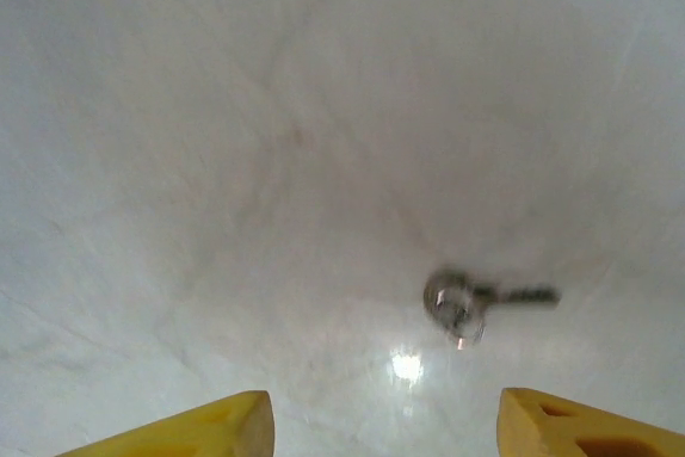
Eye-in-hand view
- vertical offset, wrist-cam image, gripper line to the tiny silvery key near column 477, row 300
Report lengths in centimetres.
- Shift 0.3 centimetres up to line up.
- Determine the left-right offset of the tiny silvery key near column 477, row 300 from the fingertips. Report lengths in centimetres.
- About 2.5 centimetres right.
- Along the approach direction, how far must the gripper still advance to reach the tiny silvery key near column 477, row 300? Report lengths in centimetres.
- 3.6 centimetres forward.
